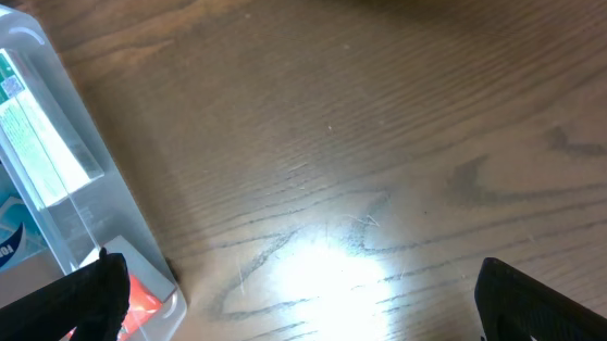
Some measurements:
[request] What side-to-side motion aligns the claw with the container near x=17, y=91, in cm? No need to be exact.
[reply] Maybe 22 cm to the left.
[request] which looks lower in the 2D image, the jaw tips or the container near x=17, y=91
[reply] The jaw tips are lower in the 2D image.
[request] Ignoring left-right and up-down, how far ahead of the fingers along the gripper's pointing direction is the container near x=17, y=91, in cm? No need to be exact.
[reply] 19 cm more.
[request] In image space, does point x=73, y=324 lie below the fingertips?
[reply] Yes.
